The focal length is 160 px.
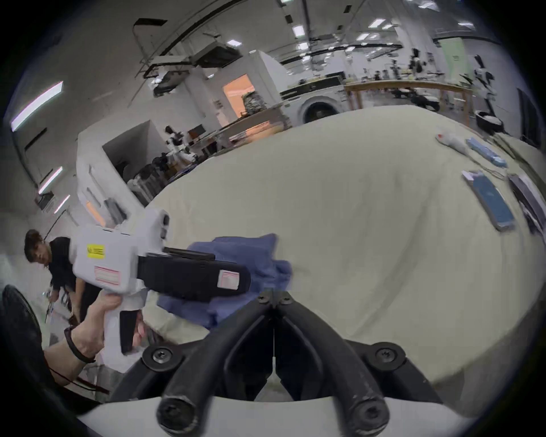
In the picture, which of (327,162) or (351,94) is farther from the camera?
(351,94)

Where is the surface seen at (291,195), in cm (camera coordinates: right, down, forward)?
(4.1, -5.2, 35.8)

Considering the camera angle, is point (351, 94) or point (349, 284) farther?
point (351, 94)

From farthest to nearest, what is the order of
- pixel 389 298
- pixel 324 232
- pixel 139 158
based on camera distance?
1. pixel 139 158
2. pixel 324 232
3. pixel 389 298

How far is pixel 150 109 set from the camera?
3.466 metres

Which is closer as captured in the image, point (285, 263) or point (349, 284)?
point (349, 284)

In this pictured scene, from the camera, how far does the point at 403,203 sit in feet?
0.694

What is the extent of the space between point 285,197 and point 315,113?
4.505 feet

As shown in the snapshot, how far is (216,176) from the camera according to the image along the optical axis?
734 mm

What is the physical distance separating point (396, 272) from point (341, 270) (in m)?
0.073

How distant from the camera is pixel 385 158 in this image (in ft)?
1.043

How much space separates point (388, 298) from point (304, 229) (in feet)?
0.553

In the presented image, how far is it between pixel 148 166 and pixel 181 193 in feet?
15.941

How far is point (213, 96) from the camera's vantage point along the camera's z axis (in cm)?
493.7

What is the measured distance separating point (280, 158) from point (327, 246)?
429 millimetres

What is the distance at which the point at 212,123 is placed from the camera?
17.612 feet

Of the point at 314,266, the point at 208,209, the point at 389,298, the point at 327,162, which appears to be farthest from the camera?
the point at 208,209

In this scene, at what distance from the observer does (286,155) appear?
56.4 centimetres

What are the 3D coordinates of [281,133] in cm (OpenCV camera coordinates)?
(5.7, -53.1, 92.0)

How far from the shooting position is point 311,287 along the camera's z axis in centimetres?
19.3

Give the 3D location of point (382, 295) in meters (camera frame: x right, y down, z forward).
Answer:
(0.126, 0.088, 0.145)

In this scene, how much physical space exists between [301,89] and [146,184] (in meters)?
4.681

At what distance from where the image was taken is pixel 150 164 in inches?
160.57
